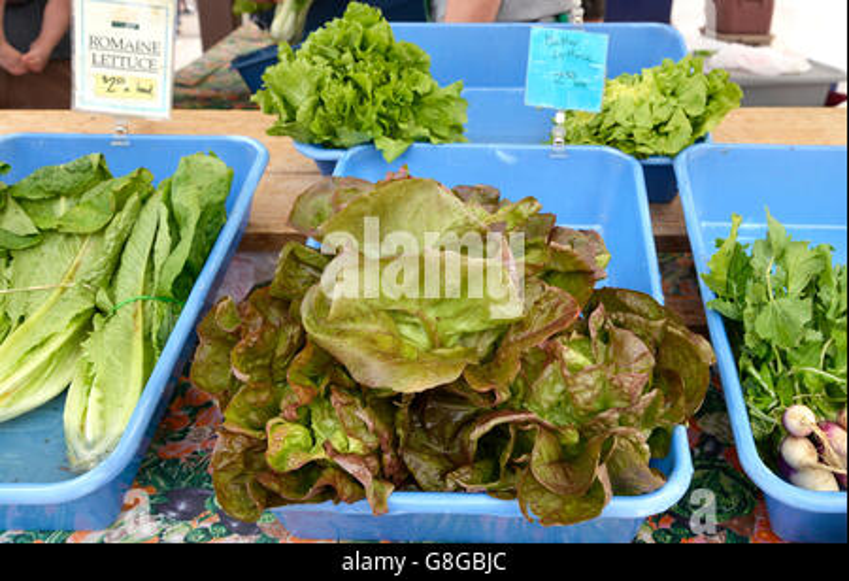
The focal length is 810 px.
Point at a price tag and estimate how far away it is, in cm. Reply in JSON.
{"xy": [566, 70], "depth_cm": 132.7}
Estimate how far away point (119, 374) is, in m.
1.084
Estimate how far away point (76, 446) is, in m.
1.051
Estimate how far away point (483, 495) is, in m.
0.900
